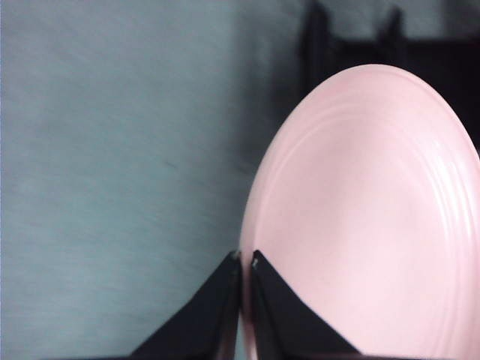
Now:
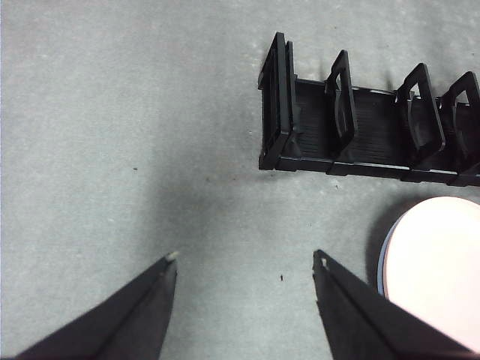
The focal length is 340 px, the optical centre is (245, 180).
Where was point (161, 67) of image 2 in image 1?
[182, 46]
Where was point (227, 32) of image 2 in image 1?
out of view
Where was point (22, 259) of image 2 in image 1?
[82, 259]
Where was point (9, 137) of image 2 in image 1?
[52, 146]
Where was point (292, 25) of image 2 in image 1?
out of view
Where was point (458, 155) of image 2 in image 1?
out of view
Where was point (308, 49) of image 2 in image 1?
out of view
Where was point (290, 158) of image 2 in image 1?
hidden
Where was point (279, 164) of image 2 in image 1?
hidden
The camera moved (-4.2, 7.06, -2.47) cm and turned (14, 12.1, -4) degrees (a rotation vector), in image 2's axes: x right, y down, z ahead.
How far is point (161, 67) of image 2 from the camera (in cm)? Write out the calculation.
Match in image 1: (182, 46)
Lens distortion: small
With the camera's turn undone = (182, 46) rotated by (-14, -12.1, 4) degrees = (117, 124)
Parallax in y = 124 - 67 = 57 px
Pixels from centre = 124 - 180 = -56 px
Depth = (focal length * move down - pixels from centre * move ahead) / parallax = (340 * 7.06 - (-56) * (-2.47)) / 57 = (2400.4 - 138.32) / 57 = 2262.08 / 57 = 39.7 cm
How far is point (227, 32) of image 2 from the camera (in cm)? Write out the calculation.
Match in image 1: out of view, so can't triangulate
Estimated depth: about 43.8 cm
